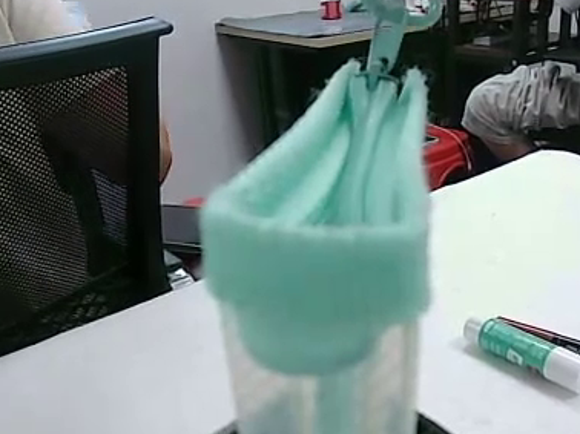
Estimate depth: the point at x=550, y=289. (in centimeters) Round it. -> 47 centimeters.
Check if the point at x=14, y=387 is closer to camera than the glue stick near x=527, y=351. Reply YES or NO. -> NO
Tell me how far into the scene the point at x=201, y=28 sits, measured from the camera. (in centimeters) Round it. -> 247 centimeters from the camera.
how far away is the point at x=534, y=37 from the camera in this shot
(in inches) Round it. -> Somewhere near 95 inches.
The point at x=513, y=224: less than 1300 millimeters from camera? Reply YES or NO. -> YES
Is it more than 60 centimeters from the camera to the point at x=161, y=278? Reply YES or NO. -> YES
